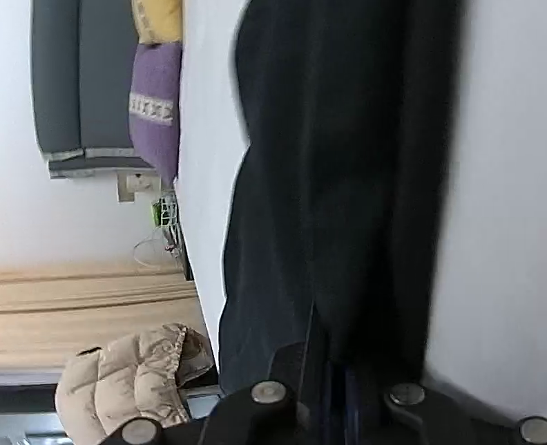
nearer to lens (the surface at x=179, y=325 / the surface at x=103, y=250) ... The surface at x=179, y=325
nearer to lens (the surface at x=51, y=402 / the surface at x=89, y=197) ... The surface at x=51, y=402
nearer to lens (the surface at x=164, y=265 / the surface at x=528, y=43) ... The surface at x=528, y=43
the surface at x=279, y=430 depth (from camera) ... 0.08 m
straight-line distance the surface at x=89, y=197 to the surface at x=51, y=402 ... 1.14 m
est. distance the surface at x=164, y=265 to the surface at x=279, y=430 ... 2.40 m
